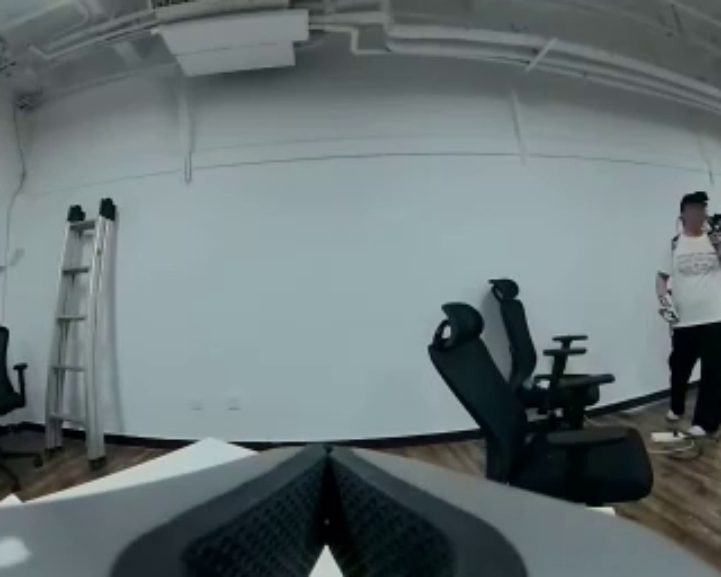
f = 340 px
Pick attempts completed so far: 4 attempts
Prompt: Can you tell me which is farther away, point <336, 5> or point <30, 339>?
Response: point <30, 339>

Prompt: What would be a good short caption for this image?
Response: Sparse room with chairs and ladder

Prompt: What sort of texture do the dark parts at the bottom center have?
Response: A bumpy, grid-like texture

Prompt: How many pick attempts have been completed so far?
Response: 4 attempts

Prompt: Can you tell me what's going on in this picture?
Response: A wide-angle view of a room with pale walls shows black office chairs, a ladder leaning by the wall, and a person in a white shirt standing at the right.

